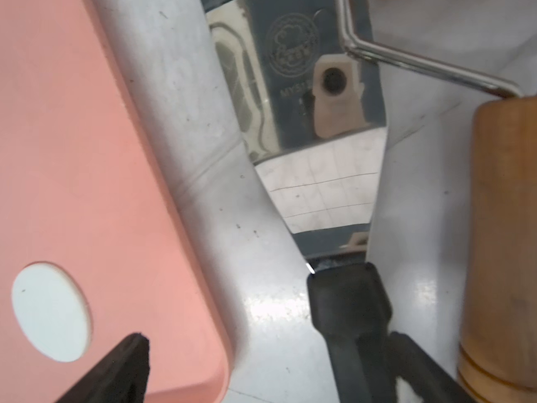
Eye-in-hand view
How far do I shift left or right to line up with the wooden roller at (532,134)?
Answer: That's 7.6 cm right.
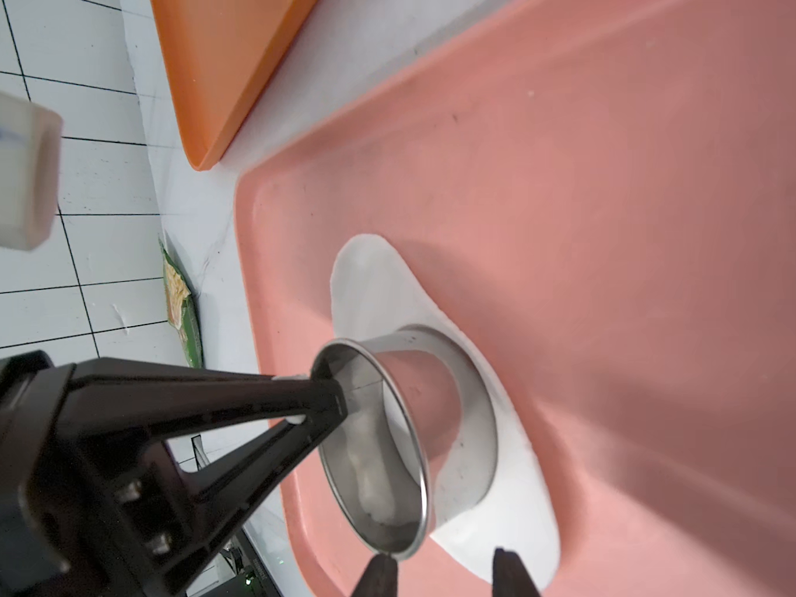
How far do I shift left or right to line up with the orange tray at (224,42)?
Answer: That's 14.3 cm left.
